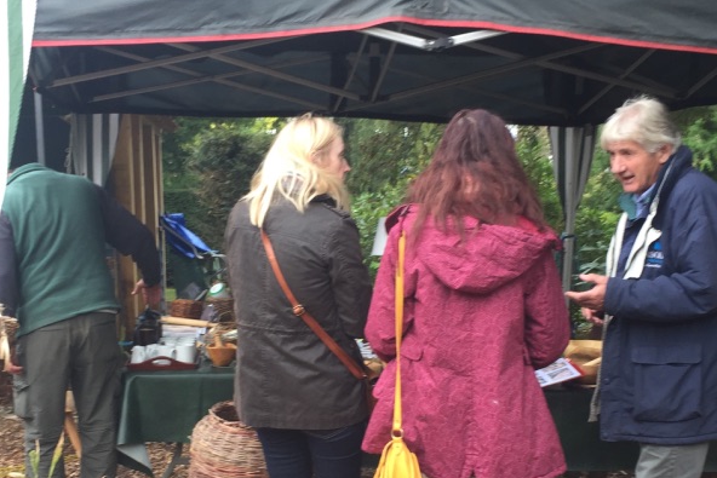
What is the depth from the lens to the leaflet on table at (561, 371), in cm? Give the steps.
Edges: (536, 380), (576, 366)
Real span across the line of sight ≈ 16.6 cm
Span in pixels = √((576 − 536)² + (380 − 366)²) = 42 px
Focal length ≈ 940 px
Distance from the camera = focal length × real span / span in pixels = 940 × 16.6 / 42 = 371.5 cm
